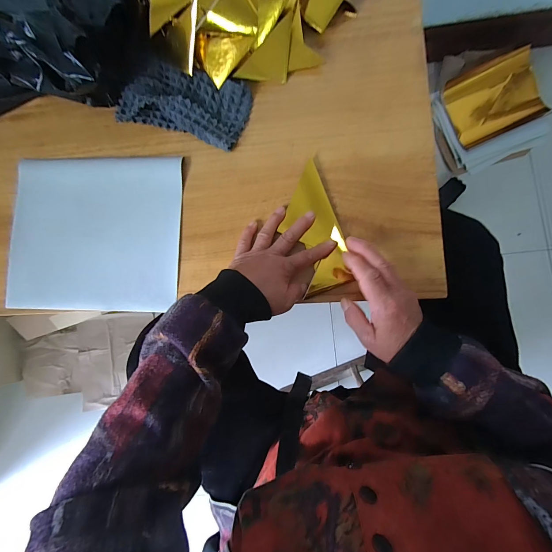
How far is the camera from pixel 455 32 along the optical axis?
767mm

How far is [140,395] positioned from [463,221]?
471 millimetres

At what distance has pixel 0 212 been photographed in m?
0.407

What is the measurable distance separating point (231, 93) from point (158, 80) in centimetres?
10.8

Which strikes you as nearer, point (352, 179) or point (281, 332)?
point (352, 179)

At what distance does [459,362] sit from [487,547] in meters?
0.141

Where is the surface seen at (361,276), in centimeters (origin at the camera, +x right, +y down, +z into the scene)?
(9.2, 0.1, 30.2)

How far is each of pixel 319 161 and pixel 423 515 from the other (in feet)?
1.188

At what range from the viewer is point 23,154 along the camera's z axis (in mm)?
414

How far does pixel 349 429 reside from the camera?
1.010ft

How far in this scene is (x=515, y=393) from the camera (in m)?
0.253

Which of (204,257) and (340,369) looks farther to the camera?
(340,369)

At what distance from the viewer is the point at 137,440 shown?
223 mm

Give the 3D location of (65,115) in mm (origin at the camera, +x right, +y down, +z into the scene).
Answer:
(-311, -236, 417)

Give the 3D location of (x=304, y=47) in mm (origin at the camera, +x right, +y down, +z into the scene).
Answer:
(37, -303, 374)

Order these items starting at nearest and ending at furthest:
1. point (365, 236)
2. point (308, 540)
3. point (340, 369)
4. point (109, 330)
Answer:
point (308, 540) < point (365, 236) < point (340, 369) < point (109, 330)

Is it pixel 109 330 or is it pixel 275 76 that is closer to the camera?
pixel 275 76

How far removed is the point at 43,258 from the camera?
1.267 feet

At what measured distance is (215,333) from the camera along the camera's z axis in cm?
25.4

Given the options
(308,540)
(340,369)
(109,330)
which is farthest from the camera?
(109,330)

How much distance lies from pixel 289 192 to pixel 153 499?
13.38 inches

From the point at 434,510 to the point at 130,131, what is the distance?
1.726ft

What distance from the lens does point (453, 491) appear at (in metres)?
0.195
